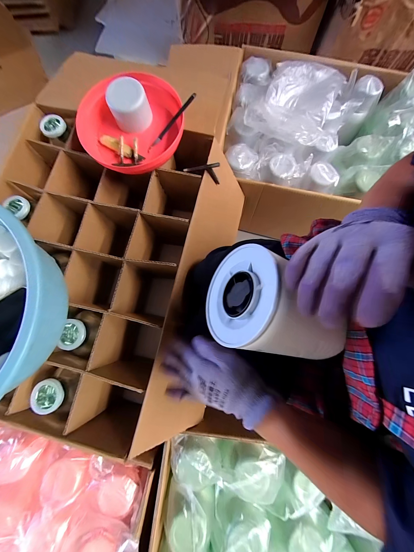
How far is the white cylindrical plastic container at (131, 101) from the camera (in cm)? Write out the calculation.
Opposite edges: (117, 77), (139, 132)
Actual size ≈ 13.8 cm
Size in pixels = √((139 − 117)² + (132 − 77)²) = 59 px
Focal length ≈ 200 px
Depth = focal length × actual size ÷ size in pixels = 200 × 13.8 ÷ 59 = 46.8 cm
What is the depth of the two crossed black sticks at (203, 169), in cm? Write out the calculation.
Opposite edges: (183, 169), (219, 183)
Actual size ≈ 9.2 cm
Size in pixels = √((219 − 183)² + (183 − 169)²) = 39 px
Depth = focal length × actual size ÷ size in pixels = 200 × 9.2 ÷ 39 = 47.2 cm
